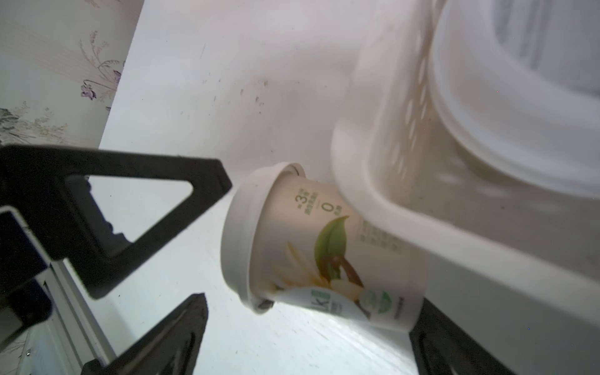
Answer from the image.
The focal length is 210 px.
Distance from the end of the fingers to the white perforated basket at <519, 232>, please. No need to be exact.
10 cm.
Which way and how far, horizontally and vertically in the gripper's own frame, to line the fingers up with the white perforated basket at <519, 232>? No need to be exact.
10 cm right, 3 cm up.
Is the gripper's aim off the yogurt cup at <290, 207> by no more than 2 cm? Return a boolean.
False
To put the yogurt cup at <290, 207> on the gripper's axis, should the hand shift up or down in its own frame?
Up.
